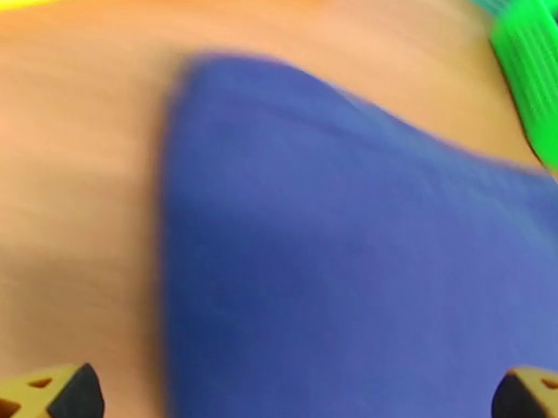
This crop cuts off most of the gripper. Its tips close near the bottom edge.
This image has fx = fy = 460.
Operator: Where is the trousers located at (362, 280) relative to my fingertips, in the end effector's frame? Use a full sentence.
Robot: Go 2.8 cm to the right, 6.6 cm down and 12.1 cm forward.
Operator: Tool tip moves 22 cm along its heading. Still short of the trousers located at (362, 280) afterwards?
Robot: nope
